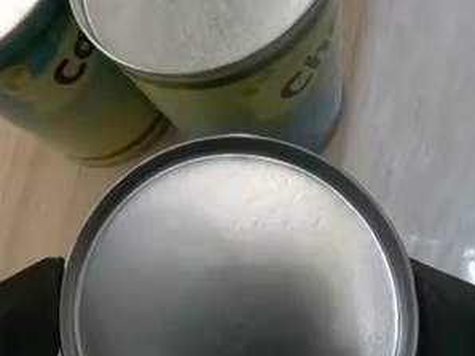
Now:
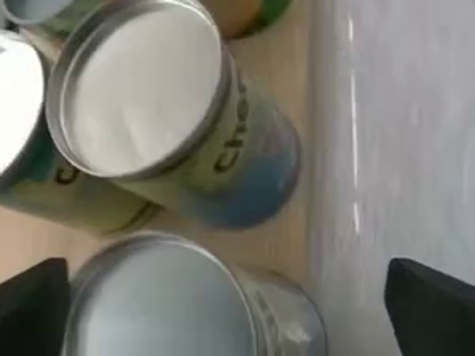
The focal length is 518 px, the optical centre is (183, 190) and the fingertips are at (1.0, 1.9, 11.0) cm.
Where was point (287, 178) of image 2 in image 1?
[330, 127]
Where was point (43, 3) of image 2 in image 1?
out of view
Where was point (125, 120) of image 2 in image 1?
[176, 1]
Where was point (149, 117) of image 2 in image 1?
[213, 1]
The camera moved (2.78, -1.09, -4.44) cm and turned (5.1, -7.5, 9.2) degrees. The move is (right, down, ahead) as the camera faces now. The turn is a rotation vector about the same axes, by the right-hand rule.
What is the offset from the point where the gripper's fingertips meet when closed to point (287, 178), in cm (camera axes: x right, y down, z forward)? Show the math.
In image 1: (330, 127)
Lens distortion: small
Corrected for the turn = (330, 127) rotated by (-5.1, 7.5, -9.2) degrees = (396, 142)
Shift in x = 396 - 287 = 109 px
Pixels from centre = 396 - 183 = 213 px
Depth = (focal length * move right - pixels from centre * move ahead) / shift = (518 * 2.78 - 213 * (-4.44)) / 109 = (1440.04 - (-945.72)) / 109 = 2385.76 / 109 = 21.9 cm
Right of the camera = (x - centre x) * depth / focal length = (287 - 183) * 21.9 / 518 = 4.4 cm
Down from the camera = (y - centre y) * depth / focal length = (178 - 190) * 21.9 / 518 = -0.5 cm
From the fingertips = (right, down, depth) - fingertips = (4.4, -0.5, 21.9) - (1.0, 1.9, 11.0) = (3.4, -2.4, 10.9) cm
If I closed now, would that point be between the fingertips? no
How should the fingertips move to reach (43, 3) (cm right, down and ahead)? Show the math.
In image 1: out of view, so can't triangulate
Depth: about 26.3 cm
Right of the camera = (x - centre x) * depth / focal length = (43 - 183) * 26.3 / 518 = -7.1 cm
Down from the camera = (y - centre y) * depth / focal length = (3 - 190) * 26.3 / 518 = -9.5 cm
From the fingertips = (right, down, depth) - fingertips = (-7.1, -9.5, 26.3) - (1.0, 1.9, 11.0) = (-8.1, -11.4, 15.3) cm
If I closed now, would that point be between the fingertips? no
